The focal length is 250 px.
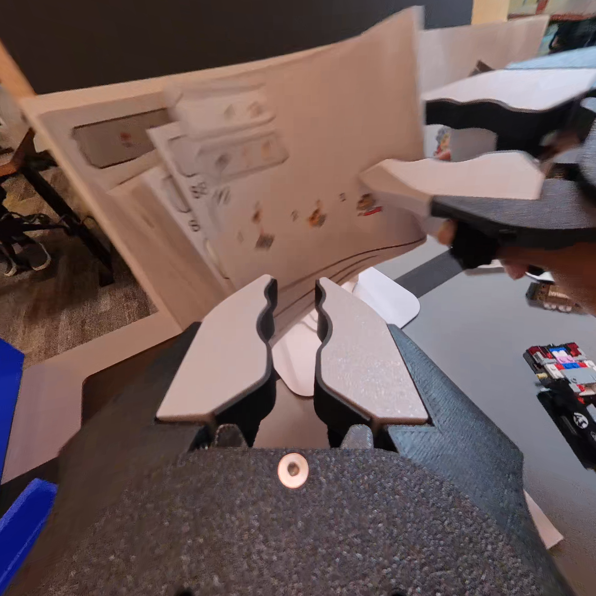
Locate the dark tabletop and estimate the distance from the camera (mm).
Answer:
[477, 338], 323 mm

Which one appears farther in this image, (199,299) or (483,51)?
(483,51)

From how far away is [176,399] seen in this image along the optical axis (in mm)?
66

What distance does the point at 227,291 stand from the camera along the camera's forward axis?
159 millimetres

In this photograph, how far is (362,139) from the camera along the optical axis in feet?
0.49

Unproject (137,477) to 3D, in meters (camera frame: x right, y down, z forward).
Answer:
(-0.033, 0.036, 0.051)

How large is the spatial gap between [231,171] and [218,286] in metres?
0.07

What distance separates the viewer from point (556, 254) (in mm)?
126

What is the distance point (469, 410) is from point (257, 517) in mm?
56

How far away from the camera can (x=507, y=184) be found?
0.11 m

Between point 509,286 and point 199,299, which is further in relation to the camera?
point 509,286

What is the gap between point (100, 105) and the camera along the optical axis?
10.8cm

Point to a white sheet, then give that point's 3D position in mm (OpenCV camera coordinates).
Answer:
(387, 296), at (134, -2, 376)

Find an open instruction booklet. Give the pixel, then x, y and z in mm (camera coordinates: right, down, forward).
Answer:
(290, 167), at (-4, -77, 147)

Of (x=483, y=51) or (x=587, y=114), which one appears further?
(x=483, y=51)

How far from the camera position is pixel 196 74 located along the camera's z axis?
121 millimetres

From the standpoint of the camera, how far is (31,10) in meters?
0.10

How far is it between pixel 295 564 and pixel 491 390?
1.094 ft

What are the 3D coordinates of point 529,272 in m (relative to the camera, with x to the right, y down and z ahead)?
(0.349, -0.038, 0.376)

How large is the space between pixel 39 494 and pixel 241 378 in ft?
0.73
